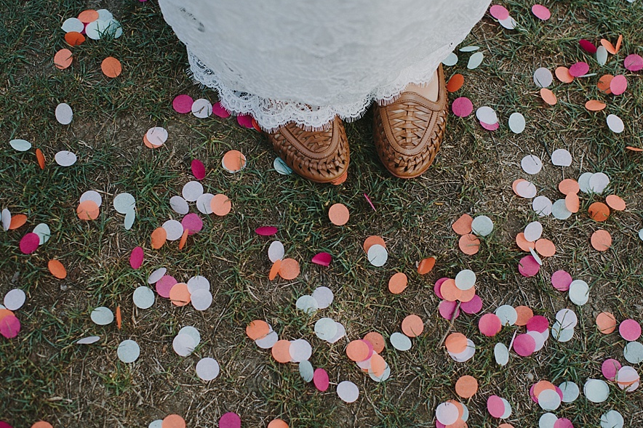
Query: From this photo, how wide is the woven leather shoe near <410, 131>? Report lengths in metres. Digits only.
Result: 0.09
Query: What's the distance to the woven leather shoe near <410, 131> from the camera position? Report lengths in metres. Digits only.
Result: 1.08
